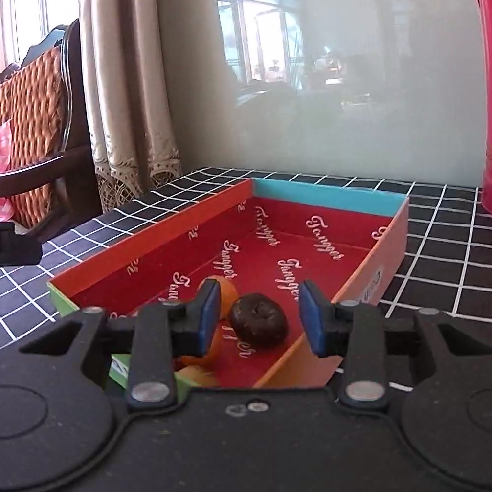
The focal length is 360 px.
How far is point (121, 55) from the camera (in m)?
0.614
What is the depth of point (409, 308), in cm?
24.0
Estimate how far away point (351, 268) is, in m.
0.299
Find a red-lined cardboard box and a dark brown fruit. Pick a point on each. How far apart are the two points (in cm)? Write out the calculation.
Red-lined cardboard box: at (263, 234), depth: about 37.6 cm
Dark brown fruit: at (258, 321), depth: about 21.1 cm
Offset in the image plane: about 3.7 cm
Depth offset = 37.6 - 21.1 = 16.5 cm
Straight-line distance = sqrt(offset in the image plane^2 + depth offset^2) = sqrt(3.7^2 + 16.5^2) = 16.9 cm
